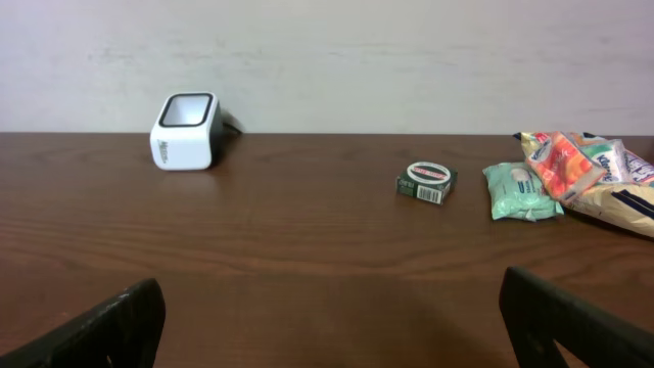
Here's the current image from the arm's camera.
- the colourful snack bag at x=568, y=173 overall length: 0.071 meters
- the small dark green box width across: 0.067 meters
- Euclidean distance the small dark green box at x=425, y=182 to the pale green packet at x=521, y=200: 0.109 meters
